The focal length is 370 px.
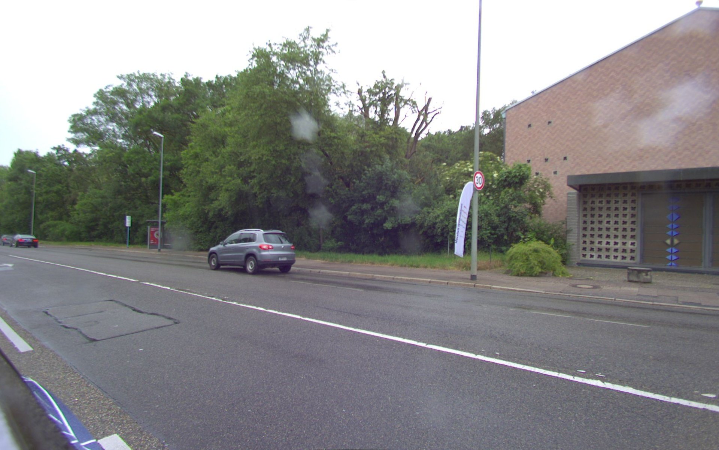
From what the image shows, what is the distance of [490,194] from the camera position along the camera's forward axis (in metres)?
19.4

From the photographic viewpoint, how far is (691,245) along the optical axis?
49.6 ft

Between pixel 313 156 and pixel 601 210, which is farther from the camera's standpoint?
pixel 313 156

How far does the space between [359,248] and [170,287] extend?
45.3 ft

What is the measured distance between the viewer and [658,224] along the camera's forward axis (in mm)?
15846

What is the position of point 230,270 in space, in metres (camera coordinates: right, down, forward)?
(-4.98, 1.82, 15.05)

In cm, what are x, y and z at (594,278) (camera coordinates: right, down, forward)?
(778, 170, 1212)

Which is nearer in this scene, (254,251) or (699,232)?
(254,251)

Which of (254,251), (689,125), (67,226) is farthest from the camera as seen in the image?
(67,226)

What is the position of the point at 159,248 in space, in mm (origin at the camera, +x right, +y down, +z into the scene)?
(-20420, 2474, 39259)

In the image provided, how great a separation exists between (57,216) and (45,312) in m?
61.1

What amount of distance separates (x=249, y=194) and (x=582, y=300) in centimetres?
2148

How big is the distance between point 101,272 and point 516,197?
17618 millimetres

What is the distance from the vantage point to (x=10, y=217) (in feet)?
237

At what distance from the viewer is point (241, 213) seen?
1132 inches

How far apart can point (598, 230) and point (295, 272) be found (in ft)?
45.1

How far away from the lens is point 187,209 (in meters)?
33.3

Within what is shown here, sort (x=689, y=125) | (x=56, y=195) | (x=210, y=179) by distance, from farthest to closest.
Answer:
(x=56, y=195)
(x=210, y=179)
(x=689, y=125)

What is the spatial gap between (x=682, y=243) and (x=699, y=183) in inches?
93.6

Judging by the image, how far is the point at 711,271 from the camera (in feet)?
45.2

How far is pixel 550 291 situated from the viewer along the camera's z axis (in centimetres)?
1005

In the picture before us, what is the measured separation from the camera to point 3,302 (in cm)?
792

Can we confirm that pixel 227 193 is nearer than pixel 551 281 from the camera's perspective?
No
